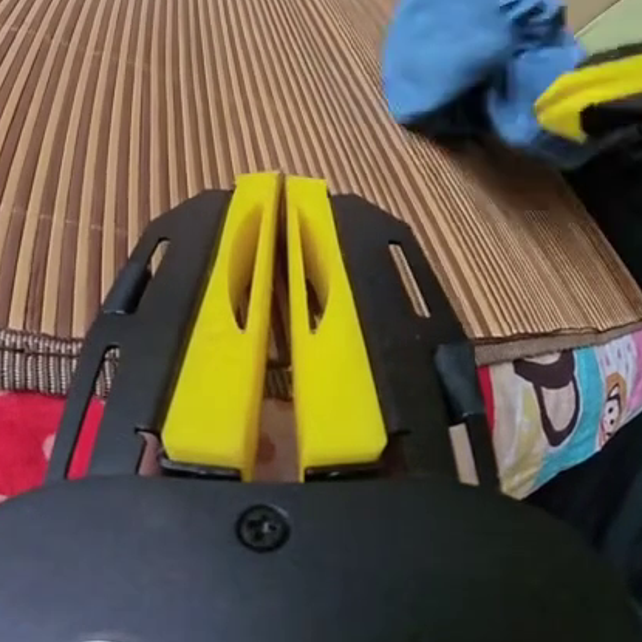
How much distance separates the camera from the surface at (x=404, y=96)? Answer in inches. 11.9
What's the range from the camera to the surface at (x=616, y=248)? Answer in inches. 21.9
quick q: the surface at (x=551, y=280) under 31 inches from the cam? Yes
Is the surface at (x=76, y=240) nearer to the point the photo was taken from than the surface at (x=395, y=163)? Yes
